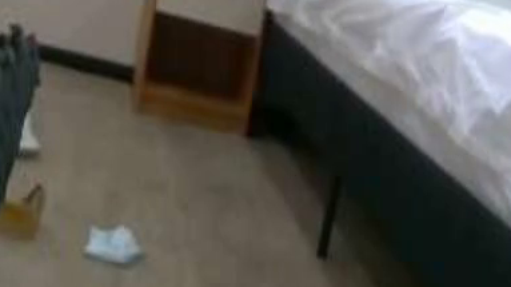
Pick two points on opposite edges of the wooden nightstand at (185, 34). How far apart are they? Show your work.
True size ≈ 41.9 cm
Edge pixels: (140, 27), (259, 47)
Apparent size = √((259 − 140)² + (47 − 27)²) = 121 px
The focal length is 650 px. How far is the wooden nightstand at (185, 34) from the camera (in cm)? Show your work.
Depth = focal length × true size ÷ apparent size = 650 × 41.9 ÷ 121 = 225.1 cm
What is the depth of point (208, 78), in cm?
231.6
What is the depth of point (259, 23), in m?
2.273
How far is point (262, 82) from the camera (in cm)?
233.8
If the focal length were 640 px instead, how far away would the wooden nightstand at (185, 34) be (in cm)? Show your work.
Depth = focal length × true size ÷ apparent size = 640 × 41.9 ÷ 121 = 221.6 cm
